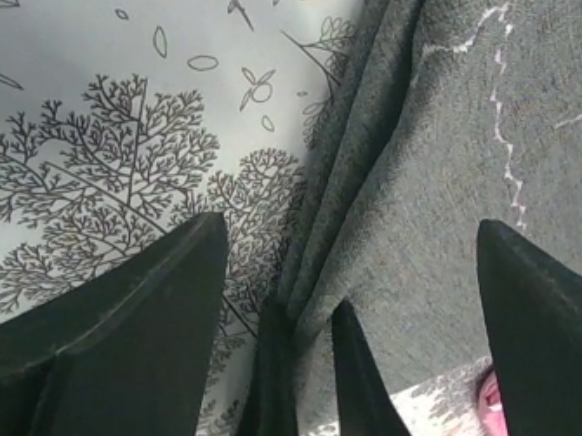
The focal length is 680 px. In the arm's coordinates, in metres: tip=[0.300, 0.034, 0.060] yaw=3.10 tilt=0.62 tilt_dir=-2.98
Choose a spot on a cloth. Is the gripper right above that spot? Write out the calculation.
Cloth: pixel (570, 59)
Where the gripper would land: (253, 122)
Error right in the picture: about 0.111 m
Error up in the picture: about -0.018 m, ignoring height (the point only appears above the landing spot because of the viewpoint)
Picture right, in the arm's axes = (cos(yaw), sin(yaw)) = (cos(3.10), sin(3.10)) = (-0.999, 0.042)
Picture up, in the arm's axes = (-sin(yaw), cos(yaw)) = (-0.042, -0.999)
Move = error right * picture right + error up * picture up = 0.111 * (-0.999, 0.042) + (-0.018) * (-0.042, -0.999) = (-0.110, 0.023) m
New position = tip + move = (0.300, 0.034) + (-0.110, 0.023) = (0.190, 0.057) m
Length of the move = sqrt((-0.110)^2 + 0.023^2) = 0.112 m
Lined up (within 0.02 m)? 0.112 >= 0.02, so no
